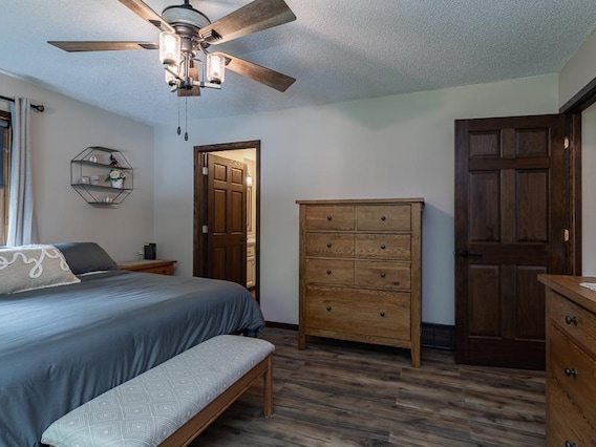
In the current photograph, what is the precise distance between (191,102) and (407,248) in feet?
8.72

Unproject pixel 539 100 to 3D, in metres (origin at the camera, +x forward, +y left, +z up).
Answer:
(2.76, -2.10, 1.07)

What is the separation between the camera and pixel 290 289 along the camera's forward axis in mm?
3619

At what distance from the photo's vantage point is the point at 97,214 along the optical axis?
3.70 metres

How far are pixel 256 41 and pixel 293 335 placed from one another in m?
2.70

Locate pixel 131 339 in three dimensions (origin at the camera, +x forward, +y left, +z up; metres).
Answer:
(1.52, 0.75, -0.53)

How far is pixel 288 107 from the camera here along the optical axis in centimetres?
361

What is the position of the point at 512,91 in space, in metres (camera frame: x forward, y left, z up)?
(2.83, -1.90, 1.16)

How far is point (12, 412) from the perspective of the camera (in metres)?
1.07

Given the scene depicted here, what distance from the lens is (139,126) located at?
4153 millimetres

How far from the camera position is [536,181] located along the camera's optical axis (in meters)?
2.54

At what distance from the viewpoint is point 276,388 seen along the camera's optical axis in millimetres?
2286

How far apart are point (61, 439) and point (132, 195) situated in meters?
3.41

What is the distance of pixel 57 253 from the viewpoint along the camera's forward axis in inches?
99.4

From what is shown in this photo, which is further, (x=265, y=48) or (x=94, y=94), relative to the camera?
(x=94, y=94)

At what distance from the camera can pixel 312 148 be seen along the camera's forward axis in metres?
3.55

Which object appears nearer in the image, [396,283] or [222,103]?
[396,283]

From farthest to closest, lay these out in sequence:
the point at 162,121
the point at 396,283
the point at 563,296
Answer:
1. the point at 162,121
2. the point at 396,283
3. the point at 563,296

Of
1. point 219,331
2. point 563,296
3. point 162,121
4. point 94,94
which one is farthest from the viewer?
point 162,121

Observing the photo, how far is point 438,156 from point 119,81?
299cm

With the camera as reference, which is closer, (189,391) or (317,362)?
(189,391)

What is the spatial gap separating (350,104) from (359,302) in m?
2.00

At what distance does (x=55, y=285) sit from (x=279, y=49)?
2.28m
